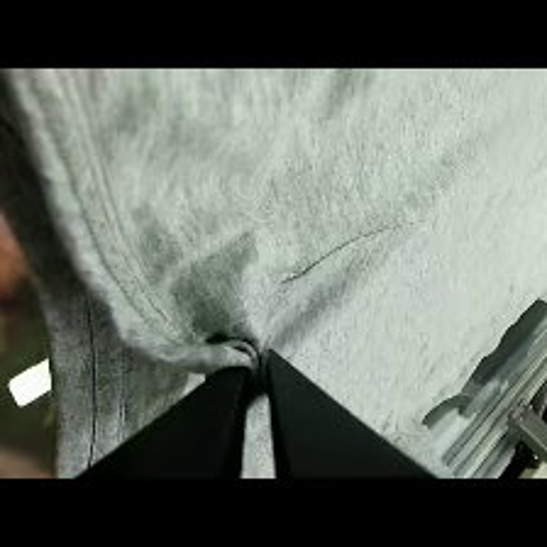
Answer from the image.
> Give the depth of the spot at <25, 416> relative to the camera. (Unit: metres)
0.130m or so.
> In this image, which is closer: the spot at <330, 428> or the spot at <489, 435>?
The spot at <330, 428> is nearer.
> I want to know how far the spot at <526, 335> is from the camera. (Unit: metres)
Approximately 0.581m.
